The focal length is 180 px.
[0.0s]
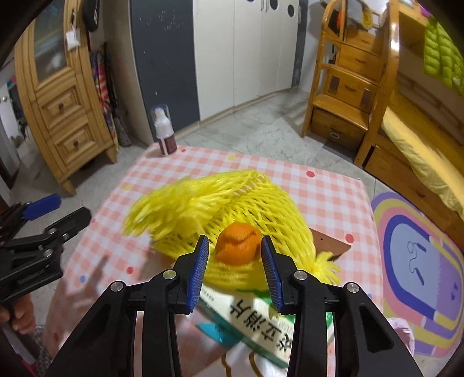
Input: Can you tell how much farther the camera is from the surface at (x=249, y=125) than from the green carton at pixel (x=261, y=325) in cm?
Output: The gap is 116.2 cm.
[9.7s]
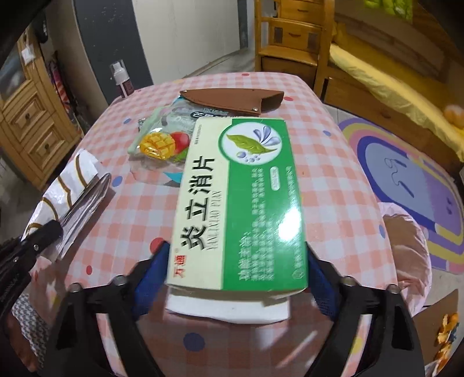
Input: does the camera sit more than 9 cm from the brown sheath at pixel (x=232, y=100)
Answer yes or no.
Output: yes
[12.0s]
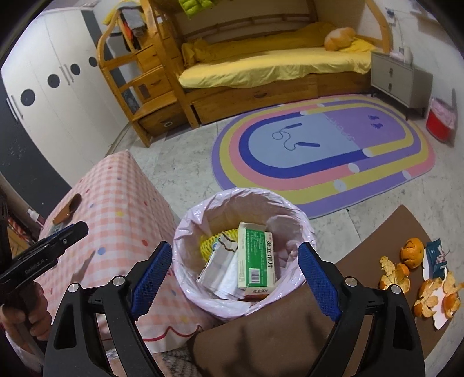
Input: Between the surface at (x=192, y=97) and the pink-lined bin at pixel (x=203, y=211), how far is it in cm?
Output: It's about 102.8 cm.
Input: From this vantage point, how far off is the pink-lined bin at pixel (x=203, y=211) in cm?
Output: It's about 38.9 cm away.
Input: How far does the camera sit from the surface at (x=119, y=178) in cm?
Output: About 37.0 cm from the camera.
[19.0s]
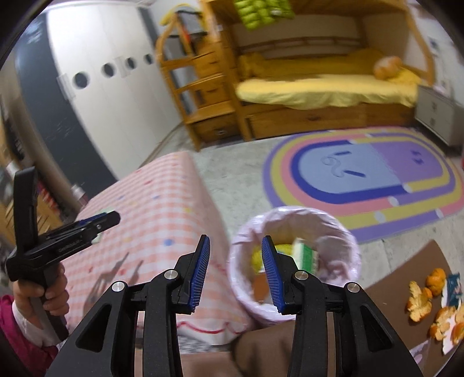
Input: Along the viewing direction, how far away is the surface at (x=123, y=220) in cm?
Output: I'd say 33.7 cm.
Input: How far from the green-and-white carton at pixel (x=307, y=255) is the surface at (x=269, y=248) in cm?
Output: roughly 36.8 cm
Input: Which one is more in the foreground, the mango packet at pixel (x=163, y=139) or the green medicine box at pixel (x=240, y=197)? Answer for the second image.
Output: It's the green medicine box.
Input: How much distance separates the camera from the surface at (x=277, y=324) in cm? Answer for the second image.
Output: Looks like 9.5 cm.
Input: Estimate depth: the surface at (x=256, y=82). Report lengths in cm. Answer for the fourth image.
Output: Approximately 128.1 cm.
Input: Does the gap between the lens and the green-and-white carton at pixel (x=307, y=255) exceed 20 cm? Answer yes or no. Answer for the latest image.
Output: yes
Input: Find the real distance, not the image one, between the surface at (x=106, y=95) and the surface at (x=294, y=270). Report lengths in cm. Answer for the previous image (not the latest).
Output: Around 247.2 cm.
